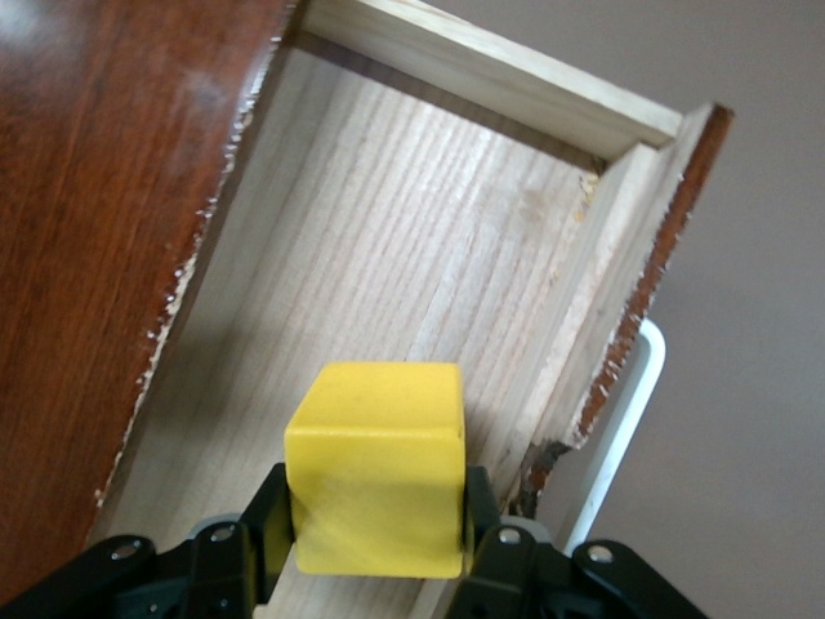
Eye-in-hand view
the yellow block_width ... 1.9 inches
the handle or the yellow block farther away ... The handle
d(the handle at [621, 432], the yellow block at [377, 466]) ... 5.5 inches
